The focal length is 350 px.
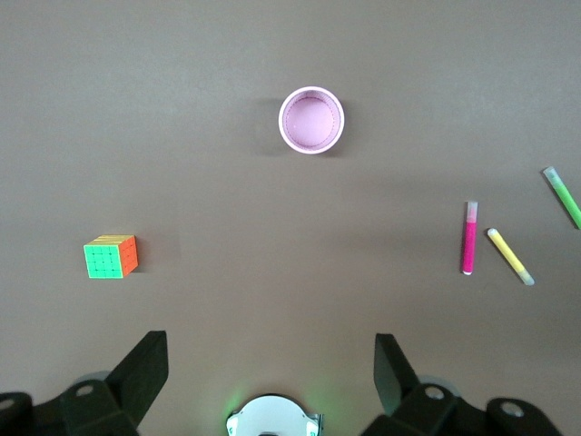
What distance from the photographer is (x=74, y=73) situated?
566mm

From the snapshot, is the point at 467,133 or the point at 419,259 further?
the point at 419,259

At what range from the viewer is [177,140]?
58.9cm

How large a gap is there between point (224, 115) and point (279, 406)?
22.23 inches

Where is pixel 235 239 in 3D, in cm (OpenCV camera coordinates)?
(-10.3, 3.1, 63.1)

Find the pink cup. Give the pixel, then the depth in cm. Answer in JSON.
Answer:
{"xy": [310, 120], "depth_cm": 56.9}

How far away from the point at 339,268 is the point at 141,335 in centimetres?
41.1

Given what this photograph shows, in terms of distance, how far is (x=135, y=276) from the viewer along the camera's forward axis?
2.151ft

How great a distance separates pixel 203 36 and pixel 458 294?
623mm

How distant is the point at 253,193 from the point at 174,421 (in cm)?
52.2

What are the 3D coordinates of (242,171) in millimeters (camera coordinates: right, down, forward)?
(-85, -86, 600)

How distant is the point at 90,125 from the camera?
1.925 feet

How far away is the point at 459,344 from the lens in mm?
672

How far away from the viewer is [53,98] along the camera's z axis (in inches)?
22.72

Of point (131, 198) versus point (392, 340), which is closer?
point (392, 340)

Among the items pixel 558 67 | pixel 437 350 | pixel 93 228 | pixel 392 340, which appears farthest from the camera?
pixel 437 350

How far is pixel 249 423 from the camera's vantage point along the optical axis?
70.8 centimetres

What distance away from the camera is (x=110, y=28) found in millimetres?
548
